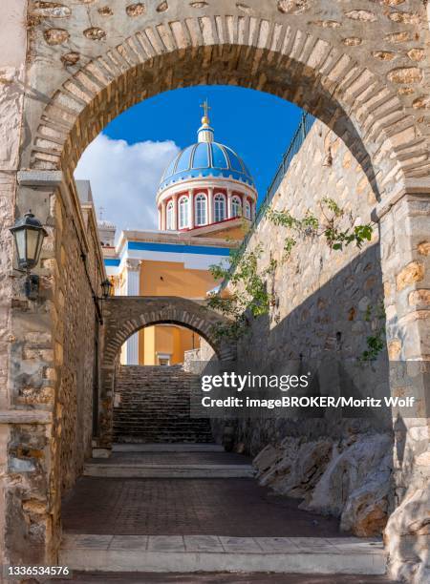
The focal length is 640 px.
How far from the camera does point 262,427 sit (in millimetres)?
11133

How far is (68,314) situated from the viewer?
7352mm

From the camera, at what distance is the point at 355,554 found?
4.41 metres

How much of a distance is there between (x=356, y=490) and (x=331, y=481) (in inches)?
30.7

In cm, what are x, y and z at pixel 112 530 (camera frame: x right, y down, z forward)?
(-86, 198, 536)

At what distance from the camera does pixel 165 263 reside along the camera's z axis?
1026 inches

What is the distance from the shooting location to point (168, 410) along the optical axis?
18266mm

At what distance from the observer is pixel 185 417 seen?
18172 millimetres

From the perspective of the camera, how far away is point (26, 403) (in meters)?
4.25

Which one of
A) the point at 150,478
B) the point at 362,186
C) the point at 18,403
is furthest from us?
the point at 150,478

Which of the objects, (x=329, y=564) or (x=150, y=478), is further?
(x=150, y=478)

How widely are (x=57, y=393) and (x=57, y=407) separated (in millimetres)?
100

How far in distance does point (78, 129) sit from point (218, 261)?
2159cm

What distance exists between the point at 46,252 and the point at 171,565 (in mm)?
2299

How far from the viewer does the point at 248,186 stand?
3161 cm

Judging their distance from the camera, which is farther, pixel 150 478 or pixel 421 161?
pixel 150 478

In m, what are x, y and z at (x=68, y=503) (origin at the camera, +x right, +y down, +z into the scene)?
(-1.55, 2.24, 6.81)

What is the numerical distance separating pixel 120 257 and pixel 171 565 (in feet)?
77.2

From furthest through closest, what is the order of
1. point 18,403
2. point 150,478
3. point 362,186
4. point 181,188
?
point 181,188
point 150,478
point 362,186
point 18,403

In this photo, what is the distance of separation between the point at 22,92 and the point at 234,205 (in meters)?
26.4

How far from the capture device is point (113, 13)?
4.75 meters

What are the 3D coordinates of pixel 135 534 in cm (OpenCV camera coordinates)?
(-64, 194, 514)

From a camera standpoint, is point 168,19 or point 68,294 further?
point 68,294
